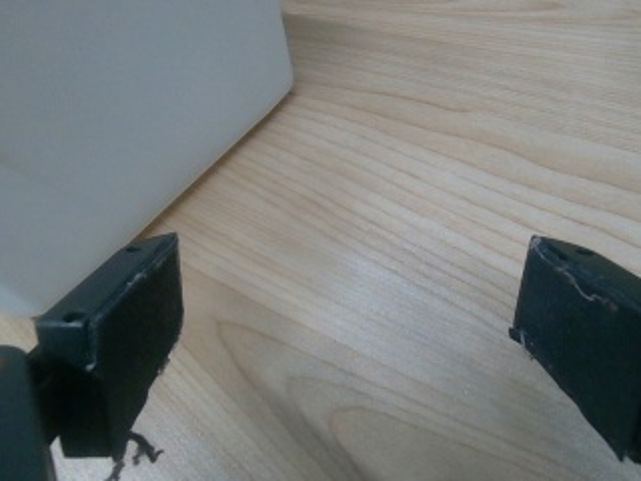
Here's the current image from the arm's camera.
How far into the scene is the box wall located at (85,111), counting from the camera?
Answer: 12.4 centimetres
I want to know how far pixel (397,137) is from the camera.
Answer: 17.9 centimetres
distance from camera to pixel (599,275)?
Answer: 7.4 centimetres
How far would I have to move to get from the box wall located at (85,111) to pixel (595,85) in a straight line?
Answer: 18.9 centimetres
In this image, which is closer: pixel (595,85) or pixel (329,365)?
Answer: pixel (329,365)
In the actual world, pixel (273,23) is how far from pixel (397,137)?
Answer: 6.7 centimetres
